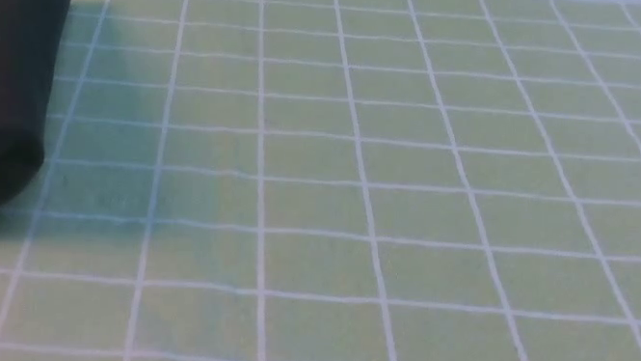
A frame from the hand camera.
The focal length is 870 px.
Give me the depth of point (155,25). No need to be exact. approx. 50 cm
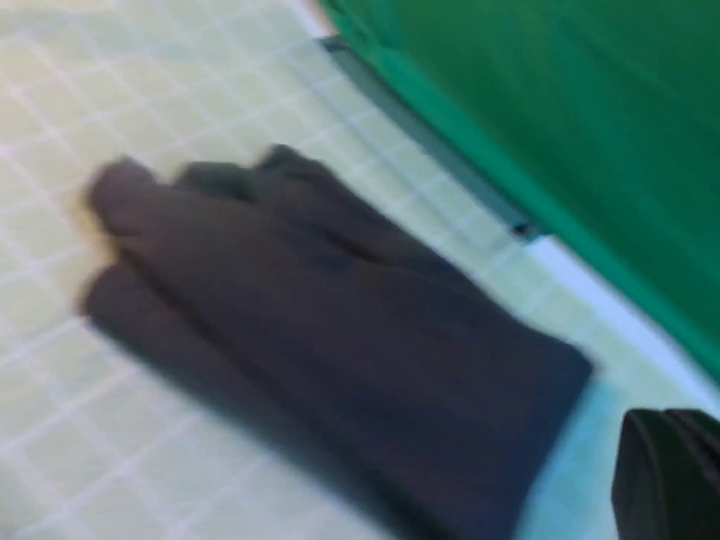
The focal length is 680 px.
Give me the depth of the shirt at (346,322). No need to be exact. approx. 46 cm
